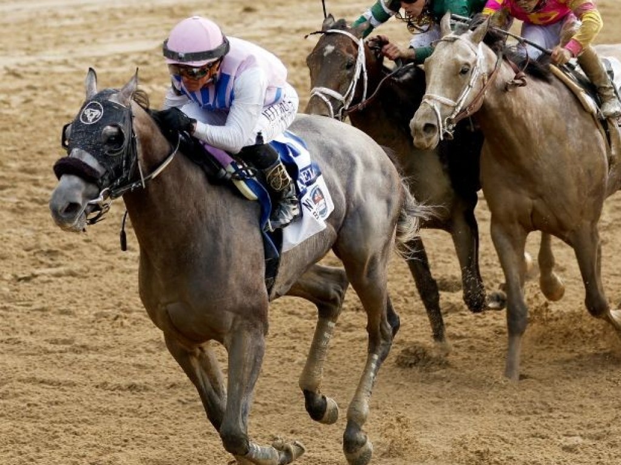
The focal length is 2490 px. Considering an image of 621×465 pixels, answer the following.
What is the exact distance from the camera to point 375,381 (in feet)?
48.0

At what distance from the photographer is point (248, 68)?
12039mm

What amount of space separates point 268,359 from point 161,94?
11351 mm

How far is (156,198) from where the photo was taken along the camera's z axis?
37.3 ft

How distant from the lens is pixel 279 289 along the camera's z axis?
12.7 m

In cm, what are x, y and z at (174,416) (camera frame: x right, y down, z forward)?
(-80, 108, 1466)

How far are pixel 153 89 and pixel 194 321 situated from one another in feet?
52.8

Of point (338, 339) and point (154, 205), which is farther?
point (338, 339)

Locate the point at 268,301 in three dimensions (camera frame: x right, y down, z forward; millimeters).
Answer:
(-207, 338, 12266)

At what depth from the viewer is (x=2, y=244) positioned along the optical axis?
2022 cm

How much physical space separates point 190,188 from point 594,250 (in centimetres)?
462

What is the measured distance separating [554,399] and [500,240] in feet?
3.89

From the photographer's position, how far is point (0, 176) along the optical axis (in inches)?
904

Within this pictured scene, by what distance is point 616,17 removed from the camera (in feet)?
113

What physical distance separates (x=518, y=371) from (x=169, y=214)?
466cm

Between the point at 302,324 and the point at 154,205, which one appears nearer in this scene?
the point at 154,205

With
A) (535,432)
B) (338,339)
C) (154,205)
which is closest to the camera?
(154,205)

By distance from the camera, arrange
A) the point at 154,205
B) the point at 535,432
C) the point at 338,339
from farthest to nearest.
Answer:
the point at 338,339
the point at 535,432
the point at 154,205

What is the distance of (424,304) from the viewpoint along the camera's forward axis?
55.0 ft

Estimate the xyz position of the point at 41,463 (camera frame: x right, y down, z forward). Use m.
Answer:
(-1.42, 1.23, 13.21)

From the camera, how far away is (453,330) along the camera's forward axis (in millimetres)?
17562

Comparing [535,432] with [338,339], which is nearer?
[535,432]

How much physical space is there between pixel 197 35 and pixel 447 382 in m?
4.78
